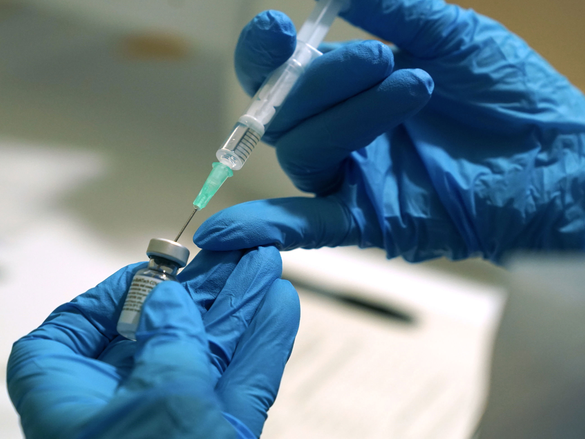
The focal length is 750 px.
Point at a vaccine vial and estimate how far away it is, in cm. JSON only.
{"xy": [150, 280], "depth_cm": 25.6}
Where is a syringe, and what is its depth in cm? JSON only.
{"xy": [274, 93], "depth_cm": 29.7}
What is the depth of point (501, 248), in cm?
31.5
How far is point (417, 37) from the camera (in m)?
0.315
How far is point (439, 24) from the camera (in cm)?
31.0
